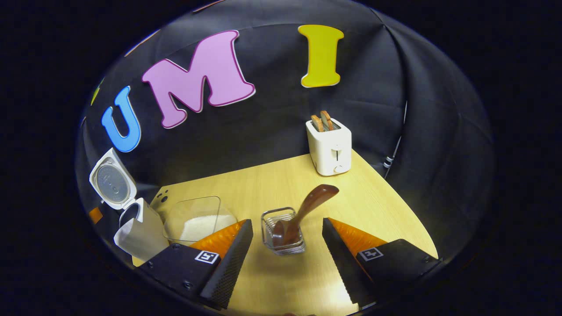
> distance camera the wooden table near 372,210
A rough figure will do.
31cm
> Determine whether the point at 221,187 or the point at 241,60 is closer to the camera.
The point at 241,60
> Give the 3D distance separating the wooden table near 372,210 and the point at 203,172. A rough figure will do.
70cm
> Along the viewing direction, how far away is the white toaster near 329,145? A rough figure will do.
41cm
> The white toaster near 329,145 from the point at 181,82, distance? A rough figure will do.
52cm
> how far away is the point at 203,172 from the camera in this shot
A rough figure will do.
61cm
